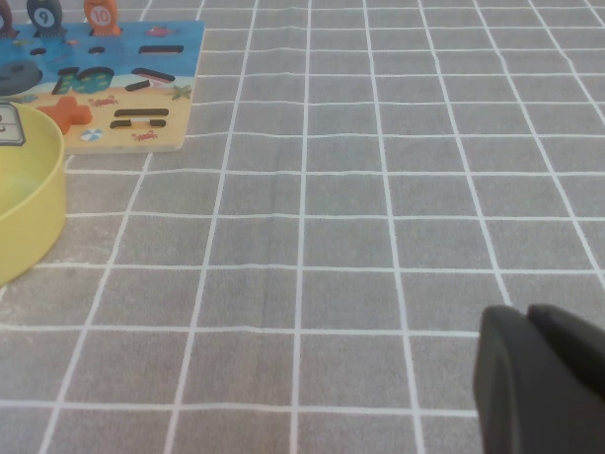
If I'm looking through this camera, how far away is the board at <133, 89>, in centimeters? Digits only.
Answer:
43.7
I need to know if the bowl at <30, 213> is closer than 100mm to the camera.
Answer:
no
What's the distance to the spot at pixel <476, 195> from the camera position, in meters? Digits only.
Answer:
0.342
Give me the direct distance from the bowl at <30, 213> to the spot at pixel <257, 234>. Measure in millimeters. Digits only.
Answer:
115
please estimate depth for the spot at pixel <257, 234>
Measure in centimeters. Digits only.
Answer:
32.6
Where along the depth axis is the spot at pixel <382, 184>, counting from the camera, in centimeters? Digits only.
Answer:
35.4
